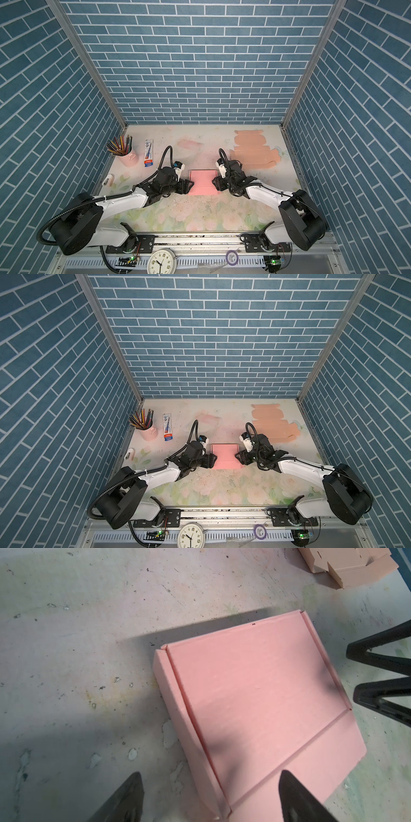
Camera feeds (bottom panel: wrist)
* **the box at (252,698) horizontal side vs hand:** right
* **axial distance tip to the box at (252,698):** 0.050 meters
